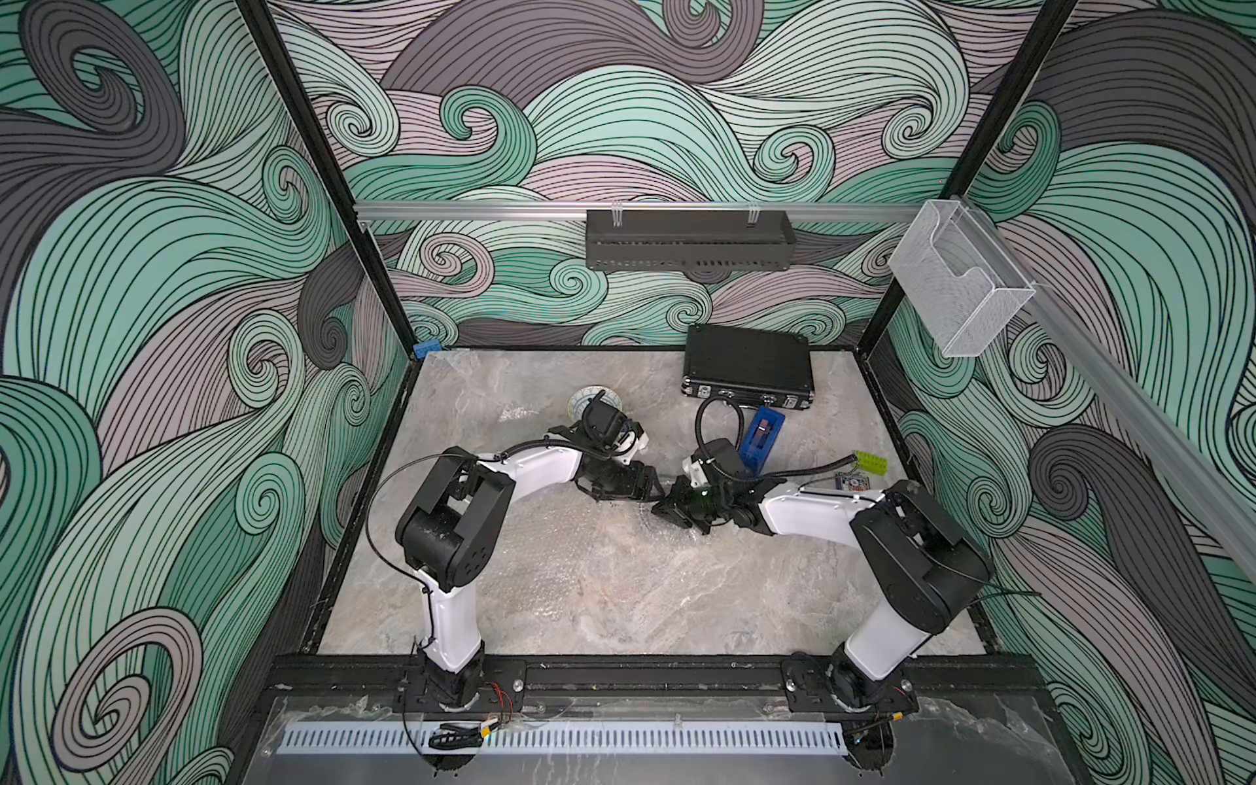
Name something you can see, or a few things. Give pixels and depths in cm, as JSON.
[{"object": "white slotted cable duct", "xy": [293, 738], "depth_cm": 70.8}, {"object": "black base rail", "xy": [1016, 674], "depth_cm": 76.8}, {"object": "black hard case", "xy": [715, 358], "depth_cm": 116.2}, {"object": "blue corner clip", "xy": [420, 350], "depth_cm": 124.4}]
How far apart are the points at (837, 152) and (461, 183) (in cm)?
73.5
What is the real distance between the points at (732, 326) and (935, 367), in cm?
45.2
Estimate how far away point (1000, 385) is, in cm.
84.8
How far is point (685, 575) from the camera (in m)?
0.864
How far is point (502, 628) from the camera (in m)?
0.812
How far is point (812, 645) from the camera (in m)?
0.793
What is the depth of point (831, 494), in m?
0.583
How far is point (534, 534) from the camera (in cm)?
91.5
